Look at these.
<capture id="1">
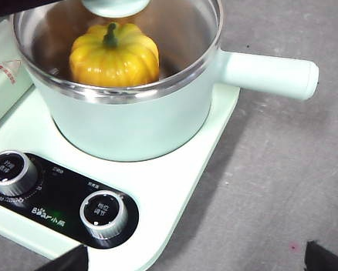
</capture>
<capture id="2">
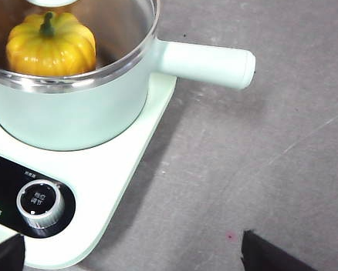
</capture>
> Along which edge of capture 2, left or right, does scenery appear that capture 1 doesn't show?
Right
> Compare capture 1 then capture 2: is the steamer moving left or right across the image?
Left
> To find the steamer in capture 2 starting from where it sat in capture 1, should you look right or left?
Left
